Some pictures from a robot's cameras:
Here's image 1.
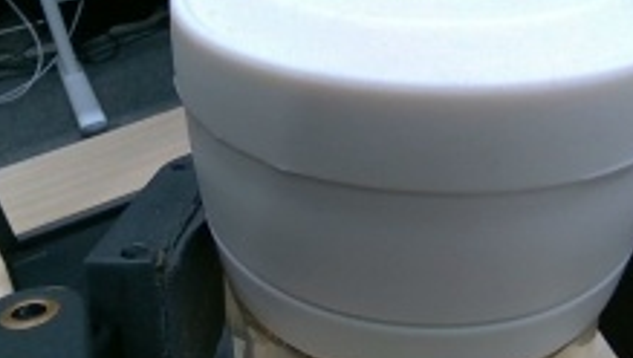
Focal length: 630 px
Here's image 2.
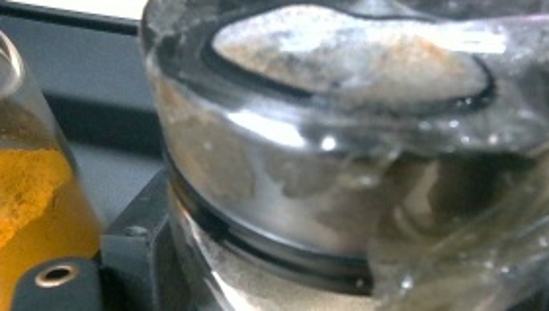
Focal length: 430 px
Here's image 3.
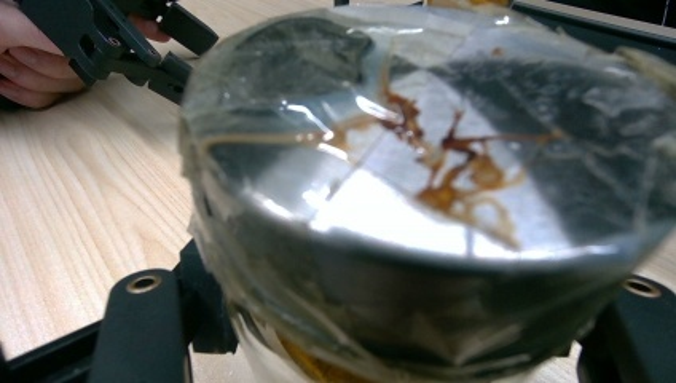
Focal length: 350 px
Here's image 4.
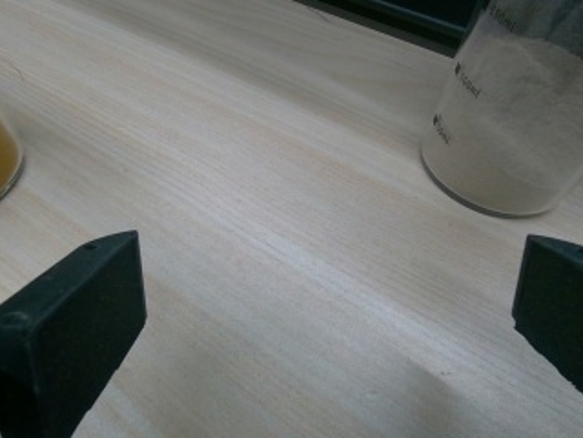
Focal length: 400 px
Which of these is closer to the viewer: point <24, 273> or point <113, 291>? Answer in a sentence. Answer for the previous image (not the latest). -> It looks like point <113, 291> is nearer.
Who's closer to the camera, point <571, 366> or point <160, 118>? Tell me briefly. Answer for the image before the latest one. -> Point <571, 366>.
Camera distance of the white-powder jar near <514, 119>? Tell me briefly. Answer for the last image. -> About 5 inches.
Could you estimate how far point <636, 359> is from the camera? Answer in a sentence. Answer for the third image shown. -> It's roughly 2 inches from the lens.
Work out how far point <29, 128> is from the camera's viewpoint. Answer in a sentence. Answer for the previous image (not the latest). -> It's 8 inches away.
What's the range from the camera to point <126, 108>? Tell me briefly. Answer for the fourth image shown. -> 7 inches.
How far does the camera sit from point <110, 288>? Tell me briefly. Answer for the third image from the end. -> Looks like 3 inches.
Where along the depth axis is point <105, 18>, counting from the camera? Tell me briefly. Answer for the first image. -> Estimated at 83 inches.
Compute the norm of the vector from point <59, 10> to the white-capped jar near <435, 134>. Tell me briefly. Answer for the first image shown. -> Just about 78 inches.
